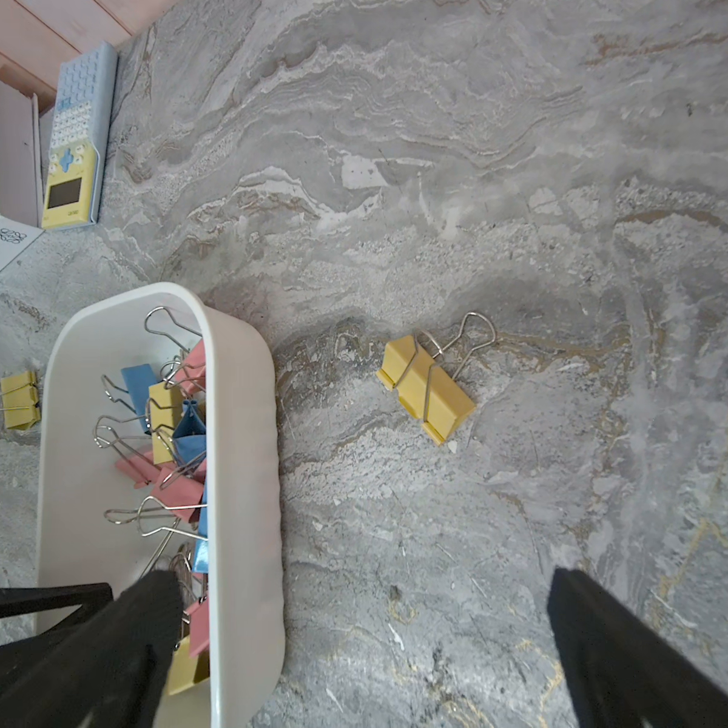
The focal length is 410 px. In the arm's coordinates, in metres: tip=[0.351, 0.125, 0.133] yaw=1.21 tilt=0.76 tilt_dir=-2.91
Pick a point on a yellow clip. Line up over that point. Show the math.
Yellow clip: at (434, 398)
Going straight down, the gripper lands at: (487, 503)
Offset right in the picture ≈ -0.019 m
Offset up in the picture ≈ 0.047 m
Picture right, in the arm's axes = (cos(yaw), sin(yaw)) = (cos(1.21), sin(1.21)) = (0.353, 0.936)
Picture up, in the arm's axes = (-sin(yaw), cos(yaw)) = (-0.936, 0.353)
Move = offset right × picture right + offset up × picture up = -0.019 × (0.353, 0.936) + 0.047 × (-0.936, 0.353) = (-0.051, -0.001) m
Target = tip + move = (0.351, 0.125) + (-0.051, -0.001) = (0.300, 0.124) m
Length of the move = √((-0.051)² + (-0.001)²) = 0.051 m
Lined up before the move (within 0.02 m)? 0.051 ≥ 0.02, so no
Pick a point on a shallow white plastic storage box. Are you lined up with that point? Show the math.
Shallow white plastic storage box: at (90, 549)
Going straight down, the gripper lands at: (487, 503)
Offset right in the picture ≈ -0.265 m
Offset up in the picture ≈ -0.046 m
Picture right, in the arm's axes = (cos(yaw), sin(yaw)) = (cos(1.21), sin(1.21)) = (0.353, 0.936)
Picture up, in the arm's axes = (-sin(yaw), cos(yaw)) = (-0.936, 0.353)
Move = offset right × picture right + offset up × picture up = -0.265 × (0.353, 0.936) + (-0.046) × (-0.936, 0.353) = (-0.050, -0.264) m
Target = tip + move = (0.351, 0.125) + (-0.050, -0.264) = (0.301, -0.139) m
Length of the move = √((-0.050)² + (-0.264)²) = 0.269 m
Lined up (within 0.02 m)? 0.269 ≥ 0.02, so no
